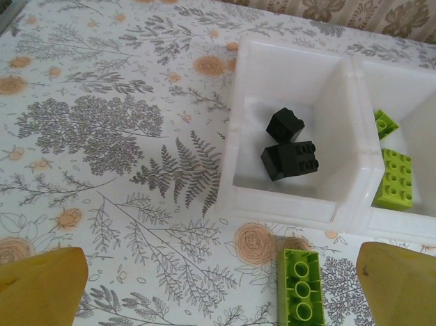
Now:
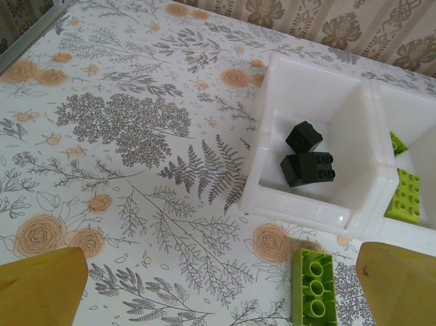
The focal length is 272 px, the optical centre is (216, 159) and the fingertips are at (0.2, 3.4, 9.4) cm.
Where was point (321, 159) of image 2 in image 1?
[301, 150]
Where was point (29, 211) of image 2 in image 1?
out of view
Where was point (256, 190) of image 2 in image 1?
[231, 191]
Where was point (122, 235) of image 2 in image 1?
[95, 251]
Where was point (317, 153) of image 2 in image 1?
[297, 143]
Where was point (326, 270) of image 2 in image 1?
[312, 268]
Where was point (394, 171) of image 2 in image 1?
[379, 158]
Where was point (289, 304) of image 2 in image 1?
[275, 307]
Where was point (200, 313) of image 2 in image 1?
out of view
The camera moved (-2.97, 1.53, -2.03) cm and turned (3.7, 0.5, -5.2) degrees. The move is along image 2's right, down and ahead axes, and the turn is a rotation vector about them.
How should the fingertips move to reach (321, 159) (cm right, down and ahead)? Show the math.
In image 1: (301, 150)
Lens distortion: small
Corrected for the turn = (301, 150) rotated by (-3.7, -0.5, 5.2) degrees = (298, 175)
Parallax in x = 298 - 321 = -23 px
Pixels from centre = 298 - 216 = 82 px
Depth = (focal length * move right - pixels from centre * move ahead) / parallax = (272 * (-2.97) - 82 * (-2.03)) / (-23) = (-807.84 - (-166.46)) / (-23) = -641.38 / (-23) = 27.9 cm
Right of the camera = (x - centre x) * depth / focal length = (321 - 216) * 27.9 / 272 = 10.8 cm
Down from the camera = (y - centre y) * depth / focal length = (159 - 159) * 27.9 / 272 = 0.0 cm
From the fingertips = (right, down, depth) - fingertips = (10.8, 0.0, 27.9) - (0.2, 3.4, 9.4) = (10.6, -3.4, 18.5) cm
Between the fingers? no
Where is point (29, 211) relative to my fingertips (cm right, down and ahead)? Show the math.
In image 1: out of view, so can't triangulate
Estimated depth ≈ 25.0 cm
Right of the camera ≈ -17.4 cm
Down from the camera ≈ 4.9 cm
From the fingertips = (right, down, depth) - fingertips = (-17.4, 4.9, 25.0) - (0.2, 3.4, 9.4) = (-17.6, 1.5, 15.6) cm
Between the fingers? no
